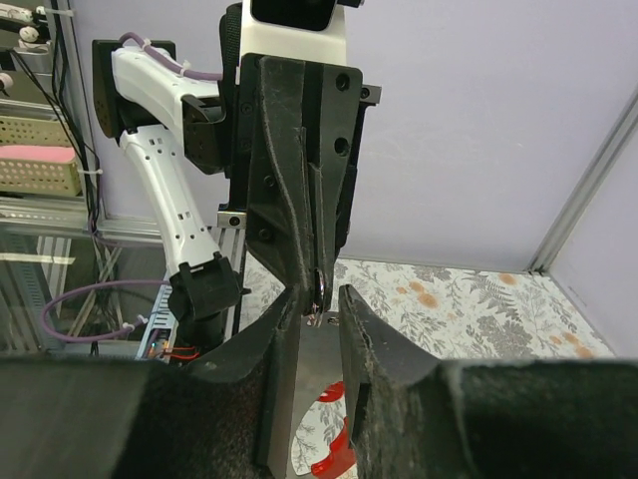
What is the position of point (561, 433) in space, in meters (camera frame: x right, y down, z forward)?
(0.019, 0.015, 0.030)

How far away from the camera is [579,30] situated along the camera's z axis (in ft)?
2.19

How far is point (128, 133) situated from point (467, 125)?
23.41 inches

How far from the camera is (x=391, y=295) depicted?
0.76 m

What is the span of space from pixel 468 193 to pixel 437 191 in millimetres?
71

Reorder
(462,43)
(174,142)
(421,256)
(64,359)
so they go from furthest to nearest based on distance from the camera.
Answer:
(421,256), (462,43), (174,142), (64,359)

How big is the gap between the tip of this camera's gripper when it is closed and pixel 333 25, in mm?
140

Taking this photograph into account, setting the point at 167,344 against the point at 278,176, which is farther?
the point at 167,344

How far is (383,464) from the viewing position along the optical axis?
56 mm

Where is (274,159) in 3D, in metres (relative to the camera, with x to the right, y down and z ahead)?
(-0.022, -0.039, 0.182)

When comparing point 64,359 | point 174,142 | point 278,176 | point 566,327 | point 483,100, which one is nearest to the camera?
point 64,359

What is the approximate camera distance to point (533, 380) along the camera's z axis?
33 mm

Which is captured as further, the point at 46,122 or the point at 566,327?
the point at 46,122

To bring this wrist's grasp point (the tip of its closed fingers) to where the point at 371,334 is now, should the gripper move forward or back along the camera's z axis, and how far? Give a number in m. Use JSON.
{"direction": "back", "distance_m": 0.055}

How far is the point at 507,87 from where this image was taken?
0.72 meters

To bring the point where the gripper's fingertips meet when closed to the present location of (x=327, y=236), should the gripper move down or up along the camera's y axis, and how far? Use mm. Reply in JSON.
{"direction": "up", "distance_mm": 22}

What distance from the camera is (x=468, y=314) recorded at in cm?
75.5

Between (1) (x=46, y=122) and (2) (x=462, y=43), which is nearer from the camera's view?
(2) (x=462, y=43)

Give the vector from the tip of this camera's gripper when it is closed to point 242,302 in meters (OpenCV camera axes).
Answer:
(-0.137, 0.083, 0.527)

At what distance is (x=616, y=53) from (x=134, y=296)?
0.95m

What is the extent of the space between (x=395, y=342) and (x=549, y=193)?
92.0 cm

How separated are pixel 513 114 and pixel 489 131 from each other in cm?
5.1

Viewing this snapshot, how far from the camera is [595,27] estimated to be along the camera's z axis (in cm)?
66.7

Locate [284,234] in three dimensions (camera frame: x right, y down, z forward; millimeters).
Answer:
(-18, -5, 190)

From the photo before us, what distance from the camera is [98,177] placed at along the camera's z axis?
0.74 metres

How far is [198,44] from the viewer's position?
2.074 ft
